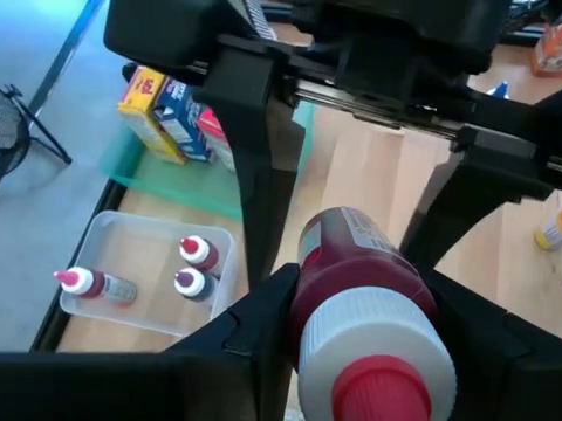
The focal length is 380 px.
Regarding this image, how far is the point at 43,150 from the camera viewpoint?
1.771 metres

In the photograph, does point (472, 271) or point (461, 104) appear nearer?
point (461, 104)

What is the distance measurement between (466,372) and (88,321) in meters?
0.539

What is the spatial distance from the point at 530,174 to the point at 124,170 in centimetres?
54.0

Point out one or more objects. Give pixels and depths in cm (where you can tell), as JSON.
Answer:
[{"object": "red bottle", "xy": [349, 275], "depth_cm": 7.8}, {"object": "green tray", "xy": [146, 164], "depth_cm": 58.9}, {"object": "clear bin", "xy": [116, 244]}]

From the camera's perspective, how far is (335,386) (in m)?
0.060

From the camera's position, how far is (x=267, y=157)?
137 mm

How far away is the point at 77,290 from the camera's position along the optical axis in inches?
16.86

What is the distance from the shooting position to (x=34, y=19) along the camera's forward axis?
2.138 m

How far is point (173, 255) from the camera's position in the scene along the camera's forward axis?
20.70 inches

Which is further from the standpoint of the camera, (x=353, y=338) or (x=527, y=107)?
(x=527, y=107)

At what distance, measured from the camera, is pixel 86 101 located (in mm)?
1844

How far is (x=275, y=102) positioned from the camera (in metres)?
0.133

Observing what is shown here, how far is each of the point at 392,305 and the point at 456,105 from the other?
0.283 feet

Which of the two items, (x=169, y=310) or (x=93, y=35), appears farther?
(x=93, y=35)

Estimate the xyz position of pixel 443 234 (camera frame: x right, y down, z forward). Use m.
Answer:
(0.057, 0.008, 0.128)

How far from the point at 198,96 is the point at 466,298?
102mm

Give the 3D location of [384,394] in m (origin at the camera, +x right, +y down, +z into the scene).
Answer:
(0.015, 0.027, 0.054)
